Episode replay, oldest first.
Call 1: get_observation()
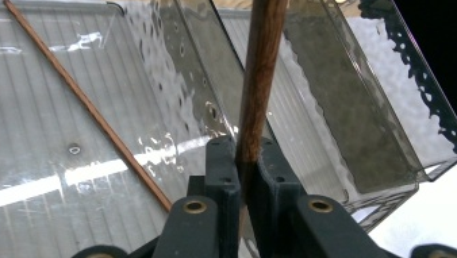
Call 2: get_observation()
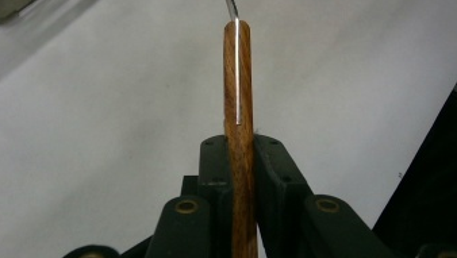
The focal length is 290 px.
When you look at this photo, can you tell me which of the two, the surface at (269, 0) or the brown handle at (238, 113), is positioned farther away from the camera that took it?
the surface at (269, 0)

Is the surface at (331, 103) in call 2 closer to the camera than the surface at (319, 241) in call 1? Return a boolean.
false

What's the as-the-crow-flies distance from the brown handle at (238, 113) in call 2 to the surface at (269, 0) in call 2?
around 145 mm

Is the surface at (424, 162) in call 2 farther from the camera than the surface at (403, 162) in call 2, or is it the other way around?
the surface at (424, 162) in call 2

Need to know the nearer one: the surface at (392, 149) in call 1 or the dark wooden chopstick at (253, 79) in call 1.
the dark wooden chopstick at (253, 79) in call 1

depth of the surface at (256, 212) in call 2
around 88 mm

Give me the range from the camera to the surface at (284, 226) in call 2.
around 73 mm

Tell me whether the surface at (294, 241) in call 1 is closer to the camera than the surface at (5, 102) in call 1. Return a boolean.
true

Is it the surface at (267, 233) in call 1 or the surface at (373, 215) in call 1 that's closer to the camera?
the surface at (267, 233) in call 1

